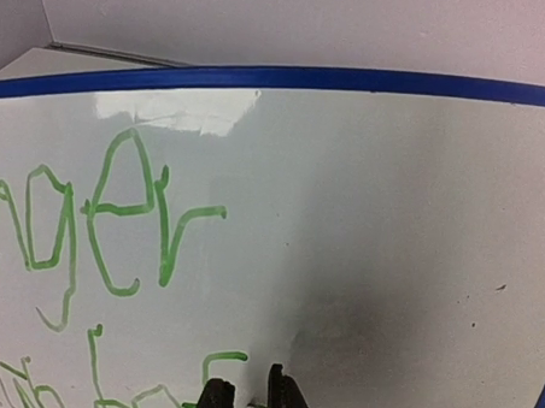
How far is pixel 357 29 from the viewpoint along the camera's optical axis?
0.425 m

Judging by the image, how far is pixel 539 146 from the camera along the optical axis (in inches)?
4.17

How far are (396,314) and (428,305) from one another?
11 millimetres

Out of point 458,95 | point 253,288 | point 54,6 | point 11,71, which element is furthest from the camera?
point 54,6

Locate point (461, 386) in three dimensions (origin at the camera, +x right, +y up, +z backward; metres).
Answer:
(0.070, -0.068, -0.133)

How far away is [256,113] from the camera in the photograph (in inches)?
4.25

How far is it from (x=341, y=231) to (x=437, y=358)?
0.196ft

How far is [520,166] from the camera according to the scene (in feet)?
0.355

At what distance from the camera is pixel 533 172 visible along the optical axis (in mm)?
109

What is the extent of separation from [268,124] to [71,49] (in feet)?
2.227

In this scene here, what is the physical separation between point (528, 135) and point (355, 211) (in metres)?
0.057

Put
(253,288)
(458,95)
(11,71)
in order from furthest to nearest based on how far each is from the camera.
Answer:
(11,71) > (253,288) > (458,95)

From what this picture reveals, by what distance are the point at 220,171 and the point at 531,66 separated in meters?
0.394

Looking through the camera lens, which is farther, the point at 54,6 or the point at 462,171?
the point at 54,6

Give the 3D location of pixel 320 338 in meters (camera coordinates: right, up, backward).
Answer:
(0.016, -0.043, -0.128)

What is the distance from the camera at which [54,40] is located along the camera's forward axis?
662 millimetres

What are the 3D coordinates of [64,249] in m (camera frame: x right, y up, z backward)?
(-0.068, -0.016, -0.124)

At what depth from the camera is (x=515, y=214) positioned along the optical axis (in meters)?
0.113

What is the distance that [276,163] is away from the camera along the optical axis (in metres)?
0.112

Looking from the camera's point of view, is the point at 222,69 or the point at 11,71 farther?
the point at 11,71

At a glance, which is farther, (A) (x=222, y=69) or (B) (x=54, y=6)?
(B) (x=54, y=6)

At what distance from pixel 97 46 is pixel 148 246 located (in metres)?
0.635

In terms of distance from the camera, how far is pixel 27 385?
14.5 cm
